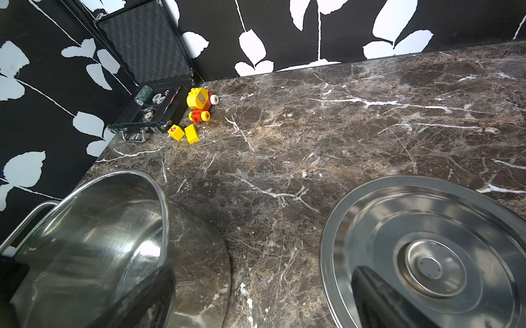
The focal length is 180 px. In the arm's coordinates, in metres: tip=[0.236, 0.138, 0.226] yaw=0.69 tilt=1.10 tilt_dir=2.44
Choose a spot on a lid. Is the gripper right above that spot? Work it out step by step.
Lid: at (398, 204)
Spot straight below the gripper: (308, 295)
Gap right in the image ≈ 0.149 m
Gap up in the image ≈ 0.109 m
Image right, in the arm's axes = (cos(yaw), sin(yaw)) = (cos(0.69), sin(0.69)) = (0.771, 0.637)
Image up, in the arm's axes = (-sin(yaw), cos(yaw)) = (-0.637, 0.771)
Move = gap right * image right + gap up * image up = 0.149 * (0.771, 0.637) + 0.109 * (-0.637, 0.771) = (0.045, 0.179) m
New position = tip + move = (0.236, 0.138) + (0.045, 0.179) = (0.281, 0.317) m
Distance to move = sqrt(0.045^2 + 0.179^2) = 0.185 m
Lined up (within 0.02 m)? 0.185 >= 0.02, so no
